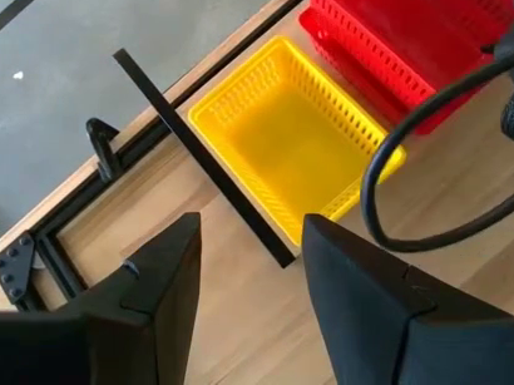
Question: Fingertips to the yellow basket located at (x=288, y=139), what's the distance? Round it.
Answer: 0.30 meters

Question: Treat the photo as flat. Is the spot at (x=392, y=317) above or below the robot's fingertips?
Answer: below

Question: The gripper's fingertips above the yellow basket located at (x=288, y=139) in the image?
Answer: no

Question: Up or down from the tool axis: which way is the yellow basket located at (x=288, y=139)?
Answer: down

